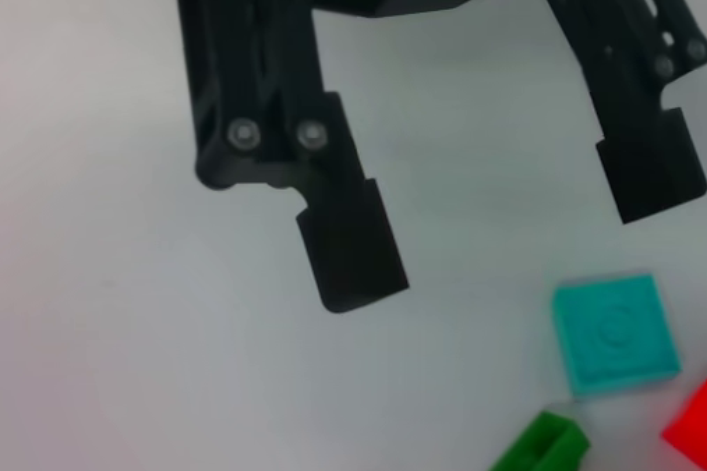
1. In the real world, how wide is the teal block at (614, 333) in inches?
1.3 in.
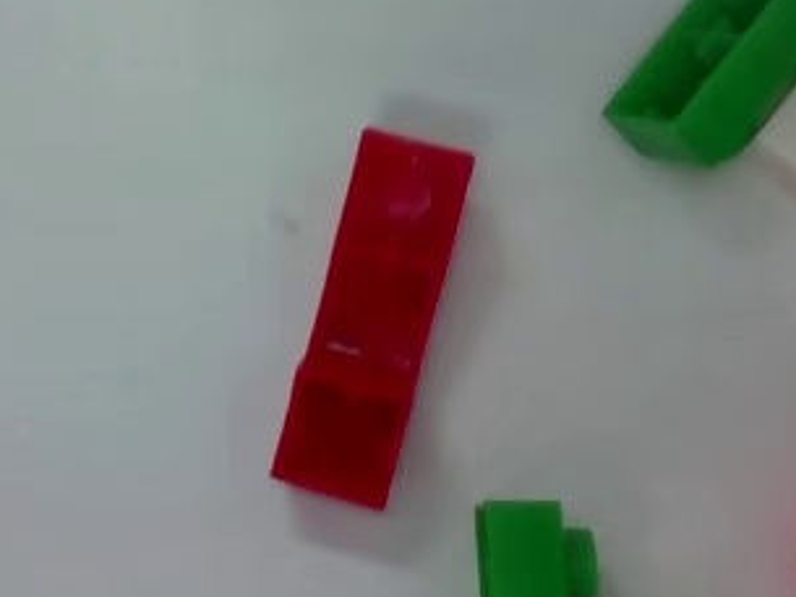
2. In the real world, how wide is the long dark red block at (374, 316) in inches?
0.6 in.
